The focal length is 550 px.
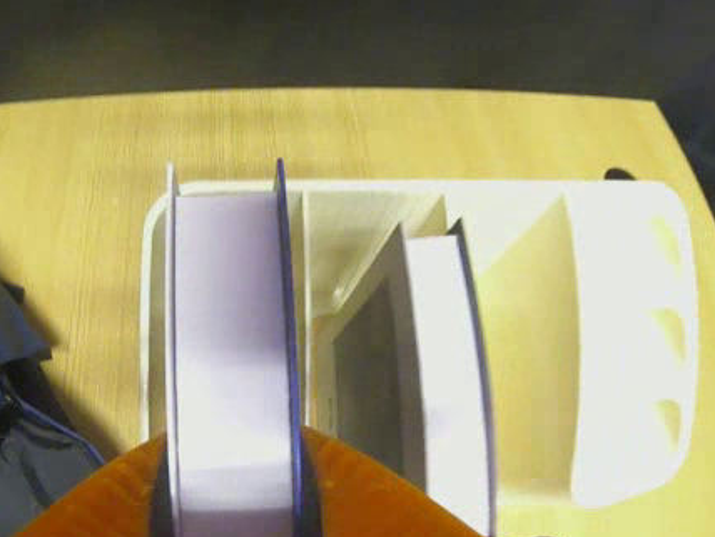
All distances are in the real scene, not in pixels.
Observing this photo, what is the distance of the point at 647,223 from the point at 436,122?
0.28m

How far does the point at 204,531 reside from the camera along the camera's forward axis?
119mm

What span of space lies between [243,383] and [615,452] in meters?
0.31

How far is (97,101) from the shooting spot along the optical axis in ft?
1.61

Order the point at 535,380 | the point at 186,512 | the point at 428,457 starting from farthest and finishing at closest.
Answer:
the point at 535,380, the point at 428,457, the point at 186,512

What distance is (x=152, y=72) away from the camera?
0.45 metres

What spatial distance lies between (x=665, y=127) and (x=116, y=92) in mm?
699

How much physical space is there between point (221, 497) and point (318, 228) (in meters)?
0.23

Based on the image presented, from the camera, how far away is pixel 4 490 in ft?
0.96

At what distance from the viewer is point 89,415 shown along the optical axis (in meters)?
0.39

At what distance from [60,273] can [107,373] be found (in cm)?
11.5

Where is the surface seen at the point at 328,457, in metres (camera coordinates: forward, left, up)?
(0.136, 0.005, -0.057)

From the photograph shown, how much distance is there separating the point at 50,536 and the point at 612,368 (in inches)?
13.18

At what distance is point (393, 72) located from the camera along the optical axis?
504 mm

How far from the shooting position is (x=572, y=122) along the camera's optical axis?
58.9cm

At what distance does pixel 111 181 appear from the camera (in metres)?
0.47

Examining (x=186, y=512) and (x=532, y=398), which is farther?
(x=532, y=398)

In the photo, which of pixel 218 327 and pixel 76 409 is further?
pixel 76 409

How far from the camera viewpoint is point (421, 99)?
0.56 m

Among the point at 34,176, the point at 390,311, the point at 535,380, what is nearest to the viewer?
the point at 390,311

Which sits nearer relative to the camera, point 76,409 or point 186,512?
point 186,512

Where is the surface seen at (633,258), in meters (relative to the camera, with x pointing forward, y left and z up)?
(0.338, -0.196, 0.002)

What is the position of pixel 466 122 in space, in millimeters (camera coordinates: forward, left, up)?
(558, -126, 173)
